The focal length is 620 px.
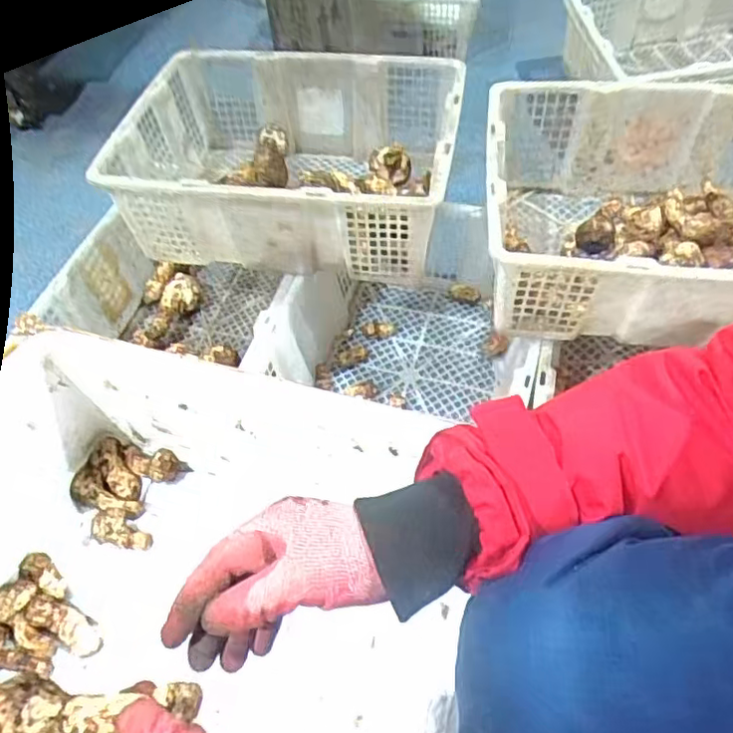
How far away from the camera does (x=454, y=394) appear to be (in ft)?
3.07

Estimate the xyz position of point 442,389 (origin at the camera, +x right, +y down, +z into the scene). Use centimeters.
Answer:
(11.7, 3.6, 94.3)

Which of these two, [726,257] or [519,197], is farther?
[519,197]

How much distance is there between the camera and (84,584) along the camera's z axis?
705 millimetres

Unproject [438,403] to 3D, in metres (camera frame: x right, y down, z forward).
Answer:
(0.109, 0.056, 0.928)

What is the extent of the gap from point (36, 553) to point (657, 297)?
77.4 centimetres

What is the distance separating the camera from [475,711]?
0.29 m

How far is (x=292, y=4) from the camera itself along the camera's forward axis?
3.685 feet

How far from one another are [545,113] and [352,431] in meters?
0.57

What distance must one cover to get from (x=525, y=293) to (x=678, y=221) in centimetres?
25.0

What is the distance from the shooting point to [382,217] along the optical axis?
770 millimetres

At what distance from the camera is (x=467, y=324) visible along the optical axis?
3.327ft

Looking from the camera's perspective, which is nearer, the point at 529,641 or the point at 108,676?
the point at 529,641

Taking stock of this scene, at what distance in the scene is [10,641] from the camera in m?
0.66

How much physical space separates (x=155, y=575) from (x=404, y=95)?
0.80 m

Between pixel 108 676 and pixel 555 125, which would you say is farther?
pixel 555 125

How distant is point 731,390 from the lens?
0.34 meters

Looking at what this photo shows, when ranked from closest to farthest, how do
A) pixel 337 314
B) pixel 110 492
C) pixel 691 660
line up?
pixel 691 660 → pixel 110 492 → pixel 337 314

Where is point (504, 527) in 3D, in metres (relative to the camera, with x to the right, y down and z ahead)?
(0.072, 0.083, 0.319)

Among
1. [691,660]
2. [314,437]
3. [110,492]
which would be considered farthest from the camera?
[110,492]

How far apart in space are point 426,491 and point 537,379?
460mm

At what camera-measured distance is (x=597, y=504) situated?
13.33 inches

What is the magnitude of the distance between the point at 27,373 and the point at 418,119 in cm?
72.9
